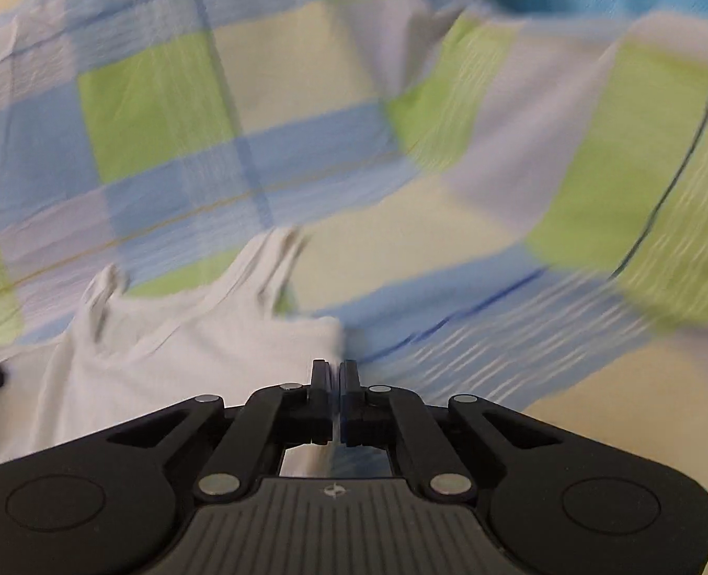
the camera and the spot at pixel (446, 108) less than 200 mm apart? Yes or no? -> no
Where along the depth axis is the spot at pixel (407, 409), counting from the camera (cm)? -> That's 8.7 cm.
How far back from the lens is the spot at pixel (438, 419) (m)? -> 0.085 m, roughly.
